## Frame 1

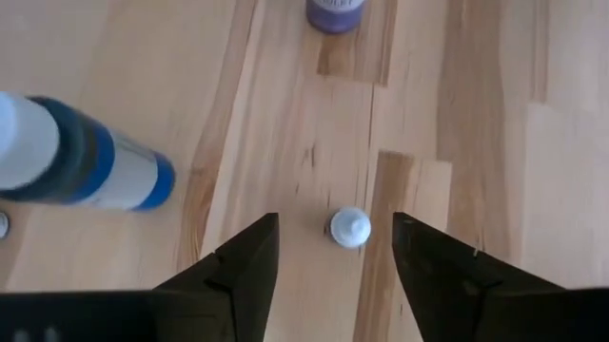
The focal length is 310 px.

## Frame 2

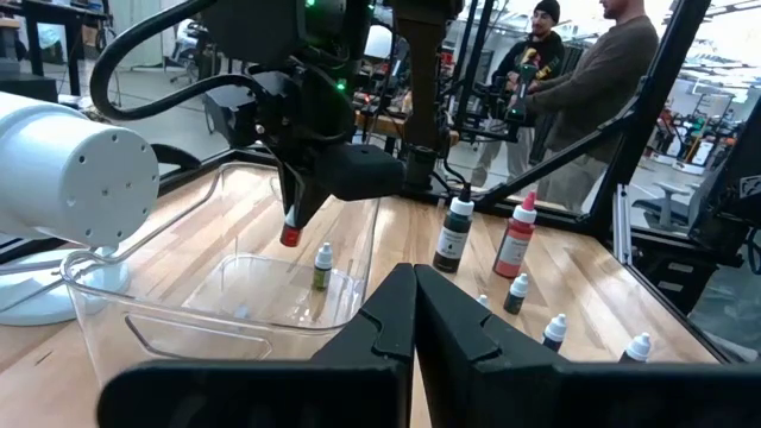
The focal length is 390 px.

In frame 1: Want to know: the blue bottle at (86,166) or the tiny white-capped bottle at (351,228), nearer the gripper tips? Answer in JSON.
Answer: {"result": "tiny white-capped bottle"}
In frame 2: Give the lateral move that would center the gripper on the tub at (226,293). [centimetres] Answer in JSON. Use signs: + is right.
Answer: {"right_cm": -16.6}
